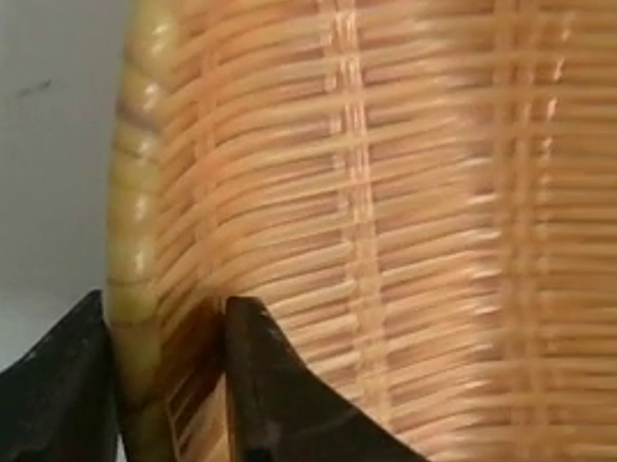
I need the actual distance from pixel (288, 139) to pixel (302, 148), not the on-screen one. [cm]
about 0.3 centimeters

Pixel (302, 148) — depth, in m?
about 0.154 meters

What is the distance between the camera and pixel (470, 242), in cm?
about 17.3 centimeters

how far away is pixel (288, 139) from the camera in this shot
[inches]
about 6.0 inches

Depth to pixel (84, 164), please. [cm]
about 15.3 centimeters

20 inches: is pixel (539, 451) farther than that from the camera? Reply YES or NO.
NO

